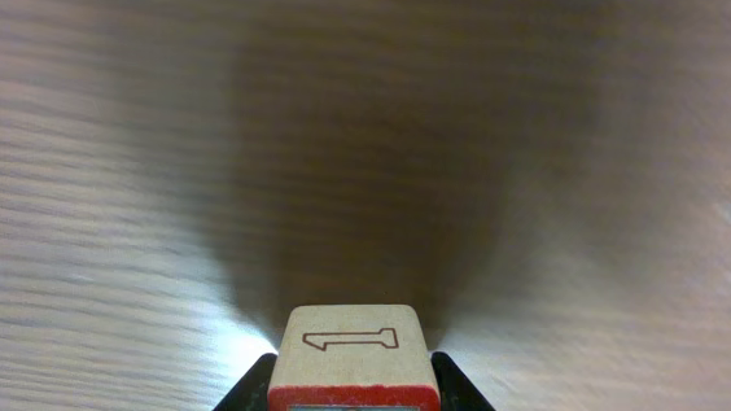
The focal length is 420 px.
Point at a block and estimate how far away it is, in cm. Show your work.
Location: (351, 392)
Opposite edges: (270, 383), (436, 383)
Span in pixels = 436 - 270 = 166 px
True span: about 2.8 cm
Distance from the camera = focal length * true span / span in pixels = 420 * 2.8 / 166 = 7.1 cm
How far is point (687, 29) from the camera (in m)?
0.077
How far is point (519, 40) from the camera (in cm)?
7.8
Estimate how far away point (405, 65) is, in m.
0.080
